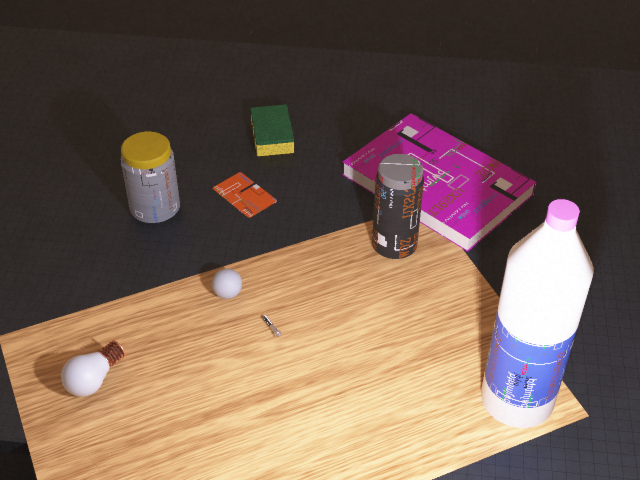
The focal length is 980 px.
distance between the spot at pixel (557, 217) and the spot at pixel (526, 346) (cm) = 16.6
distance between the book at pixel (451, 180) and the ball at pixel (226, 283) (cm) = 37.6
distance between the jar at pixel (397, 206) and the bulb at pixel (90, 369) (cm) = 43.3
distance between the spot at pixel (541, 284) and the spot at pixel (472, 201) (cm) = 41.5
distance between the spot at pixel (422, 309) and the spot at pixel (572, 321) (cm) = 28.5
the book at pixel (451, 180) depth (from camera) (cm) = 142.0
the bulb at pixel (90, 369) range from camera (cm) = 115.4
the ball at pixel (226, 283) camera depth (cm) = 126.4
